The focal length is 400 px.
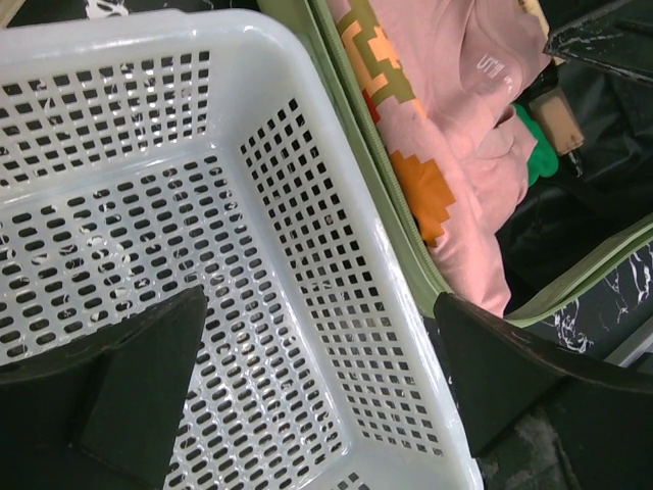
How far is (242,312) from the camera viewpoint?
0.297 metres

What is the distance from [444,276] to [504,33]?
0.691ft

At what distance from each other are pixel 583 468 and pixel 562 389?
13mm

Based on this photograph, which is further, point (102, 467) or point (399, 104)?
point (399, 104)

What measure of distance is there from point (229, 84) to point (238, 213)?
3.82 inches

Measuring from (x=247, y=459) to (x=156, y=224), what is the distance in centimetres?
18.2

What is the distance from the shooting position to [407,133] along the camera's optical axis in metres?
0.218

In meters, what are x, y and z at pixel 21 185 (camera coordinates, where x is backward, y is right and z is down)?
(-0.241, -0.188, -0.039)

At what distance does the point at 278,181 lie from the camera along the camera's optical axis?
0.911 feet

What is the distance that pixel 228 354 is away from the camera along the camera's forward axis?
0.290m

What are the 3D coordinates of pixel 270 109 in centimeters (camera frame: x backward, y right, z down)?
(-25.3, -3.6, -8.9)

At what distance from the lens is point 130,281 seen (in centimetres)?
26.9

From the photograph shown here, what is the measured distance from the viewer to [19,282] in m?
0.245

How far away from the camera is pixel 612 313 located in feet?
1.607

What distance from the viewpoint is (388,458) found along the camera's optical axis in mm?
297

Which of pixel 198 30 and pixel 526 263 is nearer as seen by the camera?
pixel 198 30

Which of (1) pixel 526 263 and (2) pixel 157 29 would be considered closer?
(2) pixel 157 29

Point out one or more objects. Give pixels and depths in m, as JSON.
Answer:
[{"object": "white basket", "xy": [133, 42], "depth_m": 0.190}]
